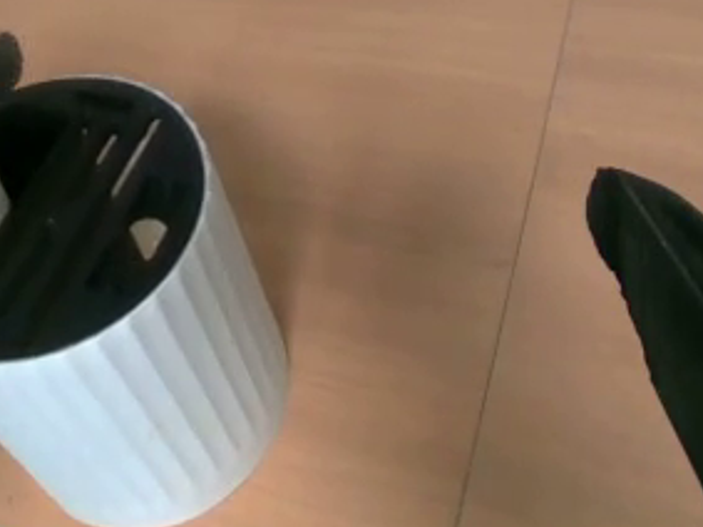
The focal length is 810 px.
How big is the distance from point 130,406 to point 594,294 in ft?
0.890

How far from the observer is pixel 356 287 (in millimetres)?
496

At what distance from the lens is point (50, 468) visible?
0.364 metres

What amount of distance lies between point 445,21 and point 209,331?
0.360 metres

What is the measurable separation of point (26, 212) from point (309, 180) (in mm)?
250

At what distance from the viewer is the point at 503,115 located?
55.9 centimetres

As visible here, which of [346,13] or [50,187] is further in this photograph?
[346,13]

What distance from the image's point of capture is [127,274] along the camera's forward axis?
0.320 meters

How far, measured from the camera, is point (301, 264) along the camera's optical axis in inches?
20.00

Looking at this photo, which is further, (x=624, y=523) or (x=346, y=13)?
(x=346, y=13)

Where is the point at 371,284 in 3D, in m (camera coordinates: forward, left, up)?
(0.496, -0.010, -0.012)

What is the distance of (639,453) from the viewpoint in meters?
0.431

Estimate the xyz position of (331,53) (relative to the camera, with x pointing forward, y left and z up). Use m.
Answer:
(0.609, 0.016, 0.157)

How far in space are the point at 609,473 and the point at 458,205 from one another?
0.178m

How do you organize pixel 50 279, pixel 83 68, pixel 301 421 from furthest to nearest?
pixel 83 68 → pixel 301 421 → pixel 50 279

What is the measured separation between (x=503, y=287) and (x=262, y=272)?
142 millimetres

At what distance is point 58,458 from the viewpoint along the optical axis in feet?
1.150

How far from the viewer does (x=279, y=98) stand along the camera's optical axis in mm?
587

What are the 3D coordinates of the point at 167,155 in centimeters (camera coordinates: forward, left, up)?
(34.2, 7.9, 4.6)

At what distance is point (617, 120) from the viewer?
0.549 metres

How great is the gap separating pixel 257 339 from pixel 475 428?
0.126 meters

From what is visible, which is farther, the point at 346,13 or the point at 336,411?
the point at 346,13

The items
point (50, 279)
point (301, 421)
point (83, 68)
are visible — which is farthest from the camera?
point (83, 68)
